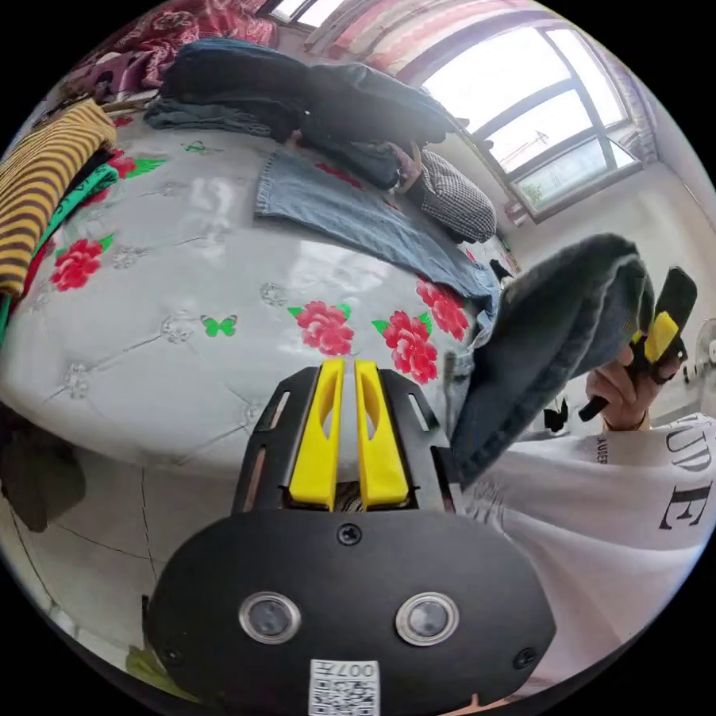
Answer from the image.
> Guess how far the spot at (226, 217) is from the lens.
24.3 cm.
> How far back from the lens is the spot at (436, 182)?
53.4 cm.
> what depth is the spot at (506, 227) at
185.8 cm.
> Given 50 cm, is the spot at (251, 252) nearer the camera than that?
Yes.
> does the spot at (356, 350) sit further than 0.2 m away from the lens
Yes.
